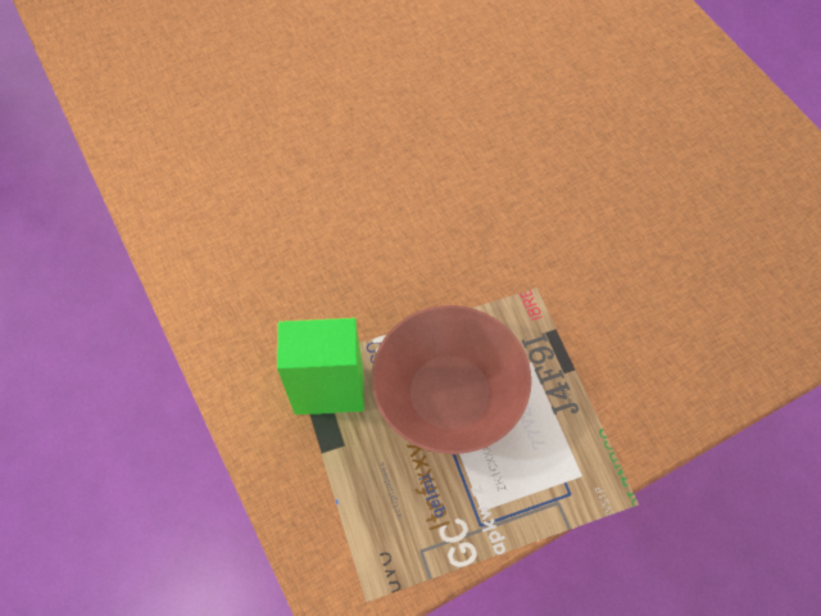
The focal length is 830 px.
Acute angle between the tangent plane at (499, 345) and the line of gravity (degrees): 40
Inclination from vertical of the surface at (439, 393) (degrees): 90
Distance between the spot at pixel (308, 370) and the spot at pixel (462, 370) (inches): 7.4
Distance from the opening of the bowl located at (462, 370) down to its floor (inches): 1.7
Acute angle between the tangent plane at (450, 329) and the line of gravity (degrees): 40
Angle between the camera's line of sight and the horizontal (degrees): 63
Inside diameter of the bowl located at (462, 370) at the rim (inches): 6.0
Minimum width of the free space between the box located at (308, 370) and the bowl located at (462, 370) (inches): 0.4
